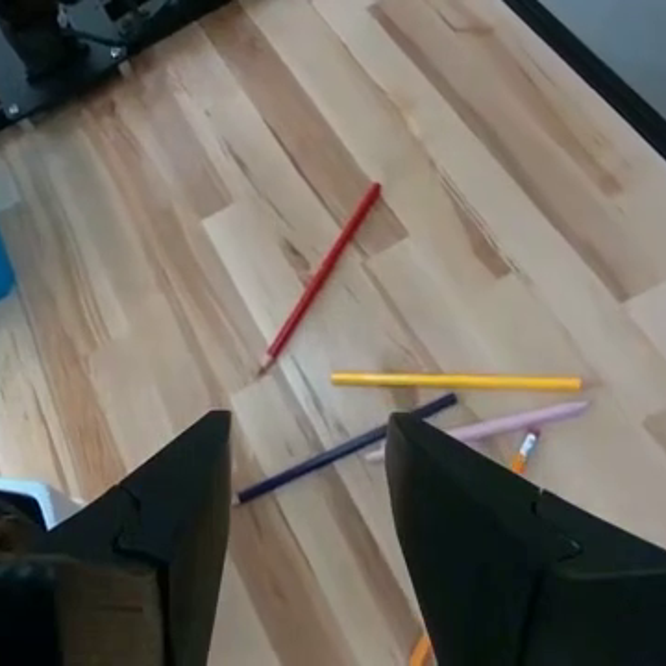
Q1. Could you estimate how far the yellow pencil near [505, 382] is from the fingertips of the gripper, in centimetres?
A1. 32.6 cm

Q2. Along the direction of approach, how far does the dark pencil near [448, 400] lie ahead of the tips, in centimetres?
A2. 26.8 cm

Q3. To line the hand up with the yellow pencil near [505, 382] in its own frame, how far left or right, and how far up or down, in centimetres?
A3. right 15.0 cm, then down 10.8 cm

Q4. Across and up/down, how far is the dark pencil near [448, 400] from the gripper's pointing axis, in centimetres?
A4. right 11.2 cm, then down 12.1 cm

